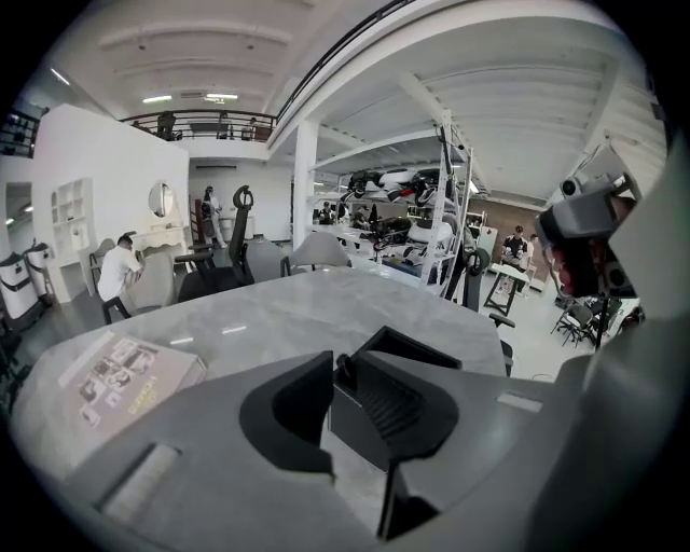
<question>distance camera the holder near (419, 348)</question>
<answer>0.147 meters</answer>
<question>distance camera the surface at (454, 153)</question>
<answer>0.988 meters</answer>
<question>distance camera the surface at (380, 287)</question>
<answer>0.569 meters</answer>
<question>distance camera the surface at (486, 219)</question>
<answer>4.073 meters</answer>
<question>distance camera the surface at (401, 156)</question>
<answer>1.353 meters</answer>
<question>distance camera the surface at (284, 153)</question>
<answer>3.499 meters</answer>
